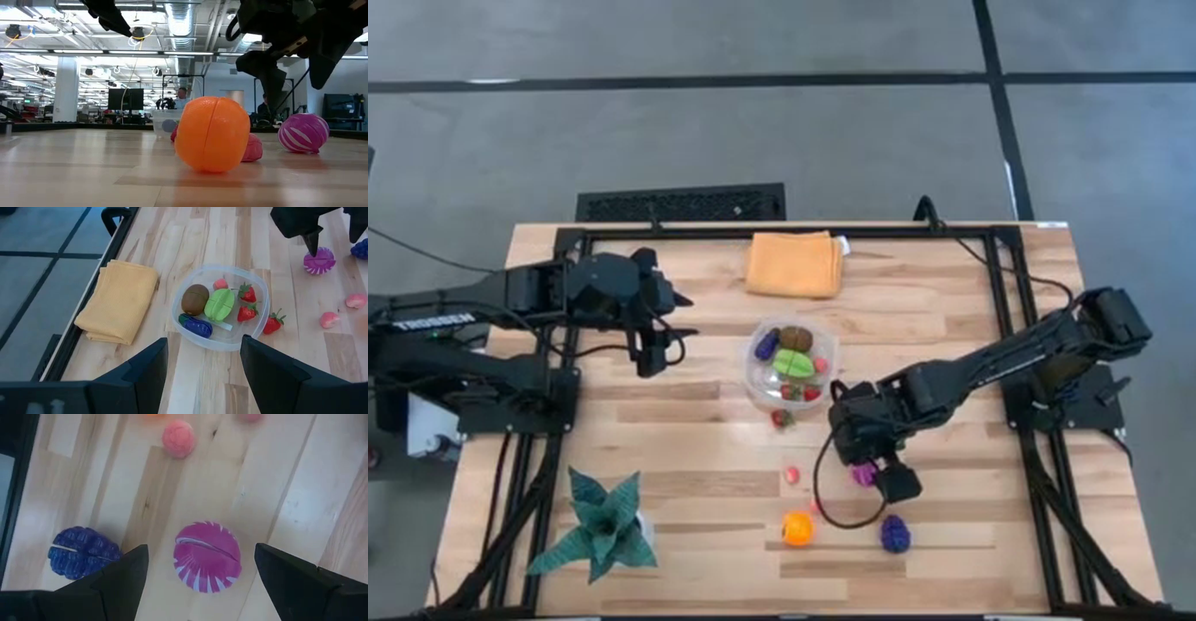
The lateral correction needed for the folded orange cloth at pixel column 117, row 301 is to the left.
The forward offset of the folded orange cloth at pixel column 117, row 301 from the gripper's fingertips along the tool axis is 29 centimeters.
